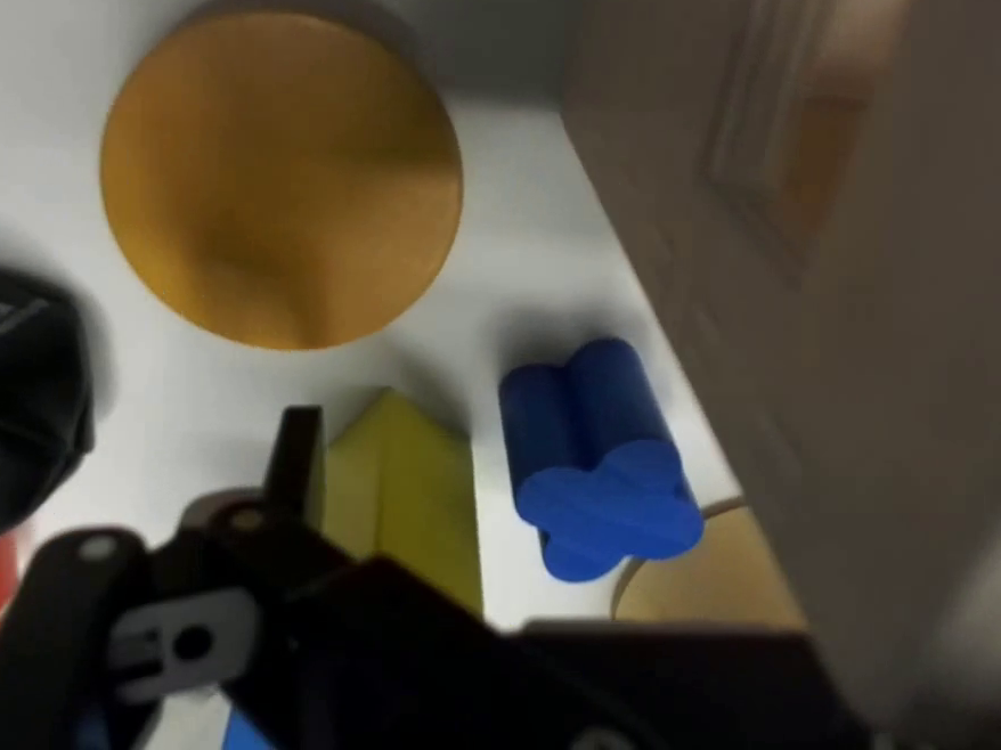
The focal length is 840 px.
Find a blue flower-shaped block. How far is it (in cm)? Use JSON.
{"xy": [597, 466], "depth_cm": 17.3}
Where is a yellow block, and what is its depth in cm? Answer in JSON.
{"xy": [406, 500], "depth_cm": 17.9}
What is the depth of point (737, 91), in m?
0.091
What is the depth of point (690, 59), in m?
0.104
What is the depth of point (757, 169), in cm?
8.7
